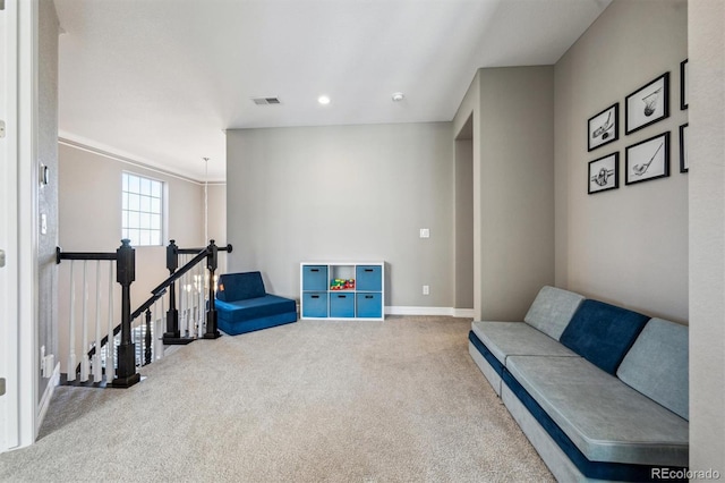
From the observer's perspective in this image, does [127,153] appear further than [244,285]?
Yes

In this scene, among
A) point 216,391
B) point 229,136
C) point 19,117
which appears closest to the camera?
point 19,117

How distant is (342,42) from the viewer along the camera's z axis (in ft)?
8.03

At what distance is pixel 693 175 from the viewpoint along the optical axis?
1.00m

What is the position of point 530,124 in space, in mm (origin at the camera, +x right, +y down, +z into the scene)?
(1562, -1089, 2805)

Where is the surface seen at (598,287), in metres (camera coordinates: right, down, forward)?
(1.77, 0.34, 2.26)

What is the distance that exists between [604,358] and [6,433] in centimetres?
313

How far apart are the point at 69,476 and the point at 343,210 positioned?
11.4 ft

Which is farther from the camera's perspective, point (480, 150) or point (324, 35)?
point (480, 150)

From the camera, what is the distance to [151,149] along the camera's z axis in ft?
17.3

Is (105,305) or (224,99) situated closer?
(224,99)

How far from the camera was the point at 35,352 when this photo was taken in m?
1.58

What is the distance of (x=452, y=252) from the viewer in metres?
4.15

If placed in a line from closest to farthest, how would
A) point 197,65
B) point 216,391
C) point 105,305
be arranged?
point 216,391 → point 197,65 → point 105,305

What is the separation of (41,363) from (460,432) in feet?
7.91

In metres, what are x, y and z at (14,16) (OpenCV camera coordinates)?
(-1.71, -1.10, 1.48)

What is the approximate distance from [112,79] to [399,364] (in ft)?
12.6

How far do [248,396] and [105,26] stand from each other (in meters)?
2.88

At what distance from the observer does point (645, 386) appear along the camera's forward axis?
1413mm

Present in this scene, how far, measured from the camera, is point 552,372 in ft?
5.35

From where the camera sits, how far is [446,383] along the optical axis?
220 cm

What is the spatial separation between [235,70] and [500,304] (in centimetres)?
333

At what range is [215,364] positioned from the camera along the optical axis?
2.57 metres
